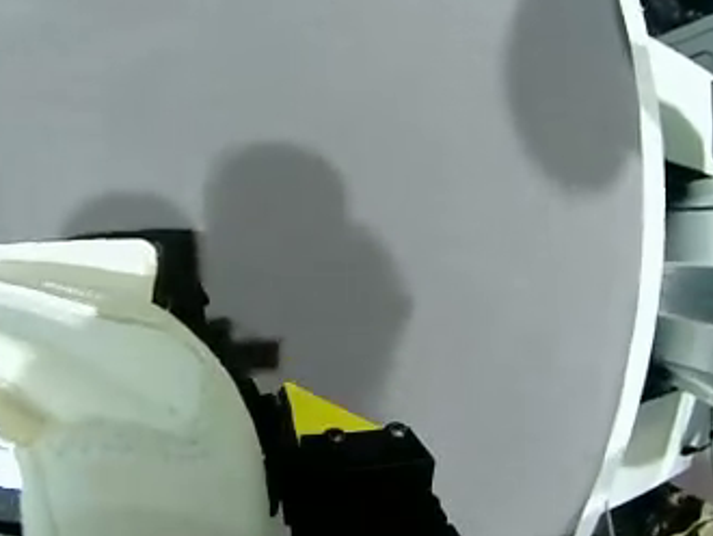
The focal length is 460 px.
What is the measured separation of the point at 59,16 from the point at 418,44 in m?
0.205

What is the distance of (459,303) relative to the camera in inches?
10.38

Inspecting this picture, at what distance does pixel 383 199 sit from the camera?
243 millimetres

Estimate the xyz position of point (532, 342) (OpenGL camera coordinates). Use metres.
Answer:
(0.117, -0.050, -0.284)

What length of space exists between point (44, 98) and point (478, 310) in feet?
0.890

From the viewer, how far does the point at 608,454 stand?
13.09 inches

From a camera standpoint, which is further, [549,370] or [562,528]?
[562,528]

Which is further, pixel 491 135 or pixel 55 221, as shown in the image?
pixel 491 135

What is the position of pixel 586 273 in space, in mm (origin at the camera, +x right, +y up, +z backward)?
(164, -8, -295)

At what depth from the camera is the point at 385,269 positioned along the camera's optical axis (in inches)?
9.74

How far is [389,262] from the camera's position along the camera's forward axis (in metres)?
0.248

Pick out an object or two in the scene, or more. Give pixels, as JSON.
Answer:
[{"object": "shoe", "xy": [18, 394]}]

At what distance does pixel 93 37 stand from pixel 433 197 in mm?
205

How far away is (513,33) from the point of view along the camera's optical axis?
0.262m

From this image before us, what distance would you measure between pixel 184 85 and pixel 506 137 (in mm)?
190

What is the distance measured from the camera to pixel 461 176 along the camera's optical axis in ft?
0.841

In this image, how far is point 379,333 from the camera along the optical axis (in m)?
0.250

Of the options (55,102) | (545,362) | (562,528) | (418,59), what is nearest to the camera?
(55,102)
